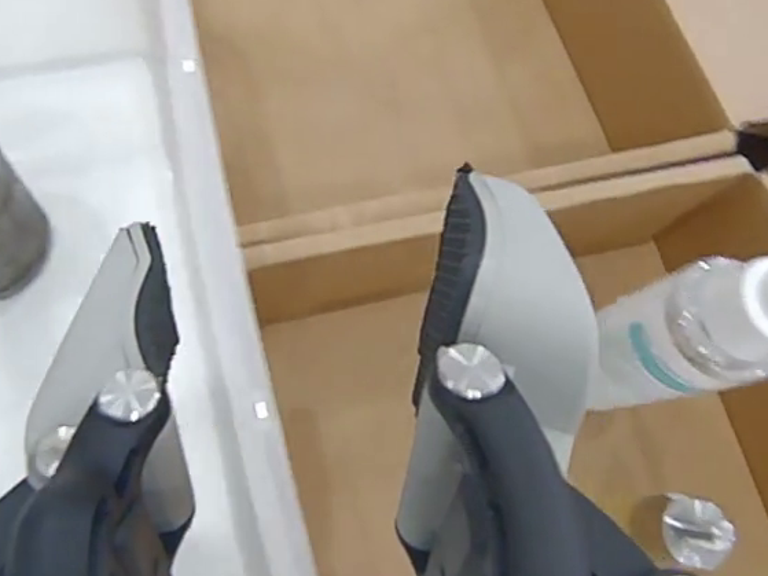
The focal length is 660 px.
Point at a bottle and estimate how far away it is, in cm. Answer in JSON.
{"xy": [721, 322], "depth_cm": 18.7}
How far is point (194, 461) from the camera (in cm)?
25.8
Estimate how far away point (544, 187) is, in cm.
24.2
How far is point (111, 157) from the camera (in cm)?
30.1
